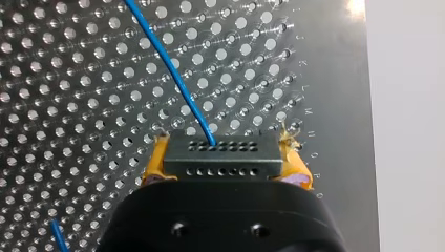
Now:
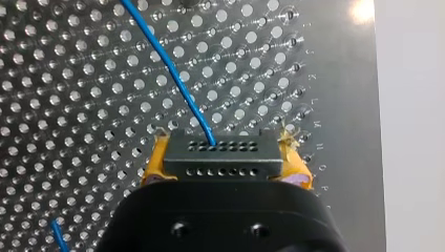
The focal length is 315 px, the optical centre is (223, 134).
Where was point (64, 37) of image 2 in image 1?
[52, 25]
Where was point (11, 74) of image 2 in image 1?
[0, 63]
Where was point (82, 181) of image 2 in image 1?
[73, 171]
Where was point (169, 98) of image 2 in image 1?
[159, 86]
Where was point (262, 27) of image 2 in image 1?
[252, 13]
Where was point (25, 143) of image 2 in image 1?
[16, 134]
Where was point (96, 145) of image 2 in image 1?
[86, 135]
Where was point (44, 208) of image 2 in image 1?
[36, 200]
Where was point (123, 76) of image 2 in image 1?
[112, 64]
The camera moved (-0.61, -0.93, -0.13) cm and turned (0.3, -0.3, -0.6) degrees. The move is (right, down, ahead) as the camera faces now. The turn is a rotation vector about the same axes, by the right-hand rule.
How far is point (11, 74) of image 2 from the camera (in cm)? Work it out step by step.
Same point in image 1: (0, 63)
Lens distortion: small
With the camera's turn undone = (0, 63) rotated by (-0.3, 0.3, 0.6) degrees = (3, 63)
Shift in y = 63 - 74 = -11 px
Pixels from centre = 63 - 134 = -71 px
Depth = (focal length * move down - pixels from centre * move ahead) / shift = (315 * (-0.93) - (-71) * (-0.13)) / (-11) = (-292.95 - 9.23) / (-11) = -302.18 / (-11) = 27.5 cm
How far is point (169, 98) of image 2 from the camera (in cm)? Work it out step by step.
Same point in image 1: (159, 86)
Lens distortion: small
With the camera's turn undone = (159, 86) rotated by (-0.3, 0.3, 0.6) degrees = (161, 87)
Shift in y = 87 - 98 = -11 px
Pixels from centre = 87 - 134 = -47 px
Depth = (focal length * move down - pixels from centre * move ahead) / shift = (315 * (-0.93) - (-47) * (-0.13)) / (-11) = (-292.95 - 6.11) / (-11) = -299.06 / (-11) = 27.2 cm
